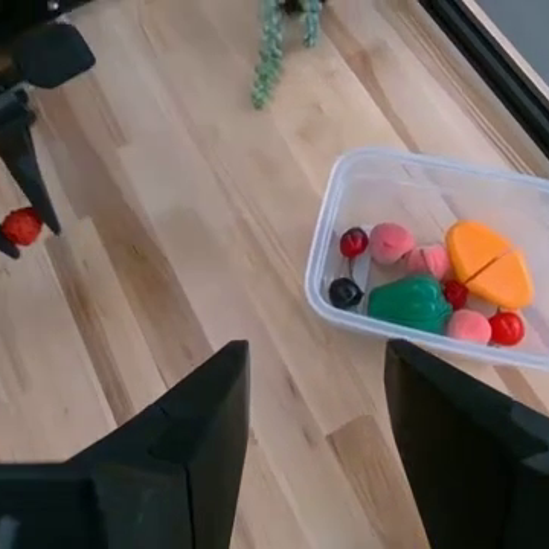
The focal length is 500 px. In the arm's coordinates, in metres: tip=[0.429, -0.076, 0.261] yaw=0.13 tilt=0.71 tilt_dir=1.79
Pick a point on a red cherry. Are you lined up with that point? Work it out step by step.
Red cherry: at (505, 321)
Where the gripper would land, going straight down: (320, 428)
Gap right in the image: about 0.133 m
Gap up in the image: about 0.072 m
Image right, in the arm's axes = (cos(yaw), sin(yaw)) = (cos(0.13), sin(0.13)) = (0.992, 0.130)
Image up, in the arm's axes = (-sin(yaw), cos(yaw)) = (-0.130, 0.992)
Move = gap right * image right + gap up * image up = 0.133 * (0.992, 0.130) + 0.072 * (-0.130, 0.992) = (0.123, 0.089) m
Goal = tip + move = (0.429, -0.076) + (0.123, 0.089) = (0.552, 0.013) m
Distance to move = sqrt(0.123^2 + 0.089^2) = 0.152 m
Lined up (within 0.02 m)? 0.152 >= 0.02, so no
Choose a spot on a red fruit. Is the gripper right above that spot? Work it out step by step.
Red fruit: at (455, 290)
Where the gripper would land, going straight down: (320, 428)
Gap right in the image: about 0.100 m
Gap up in the image: about 0.095 m
Image right, in the arm's axes = (cos(yaw), sin(yaw)) = (cos(0.13), sin(0.13)) = (0.992, 0.130)
Image up, in the arm's axes = (-sin(yaw), cos(yaw)) = (-0.130, 0.992)
Move = gap right * image right + gap up * image up = 0.100 * (0.992, 0.130) + 0.095 * (-0.130, 0.992) = (0.087, 0.107) m
Goal = tip + move = (0.429, -0.076) + (0.087, 0.107) = (0.516, 0.031) m
Distance to move = sqrt(0.087^2 + 0.107^2) = 0.138 m
Lined up (within 0.02 m)? 0.138 >= 0.02, so no
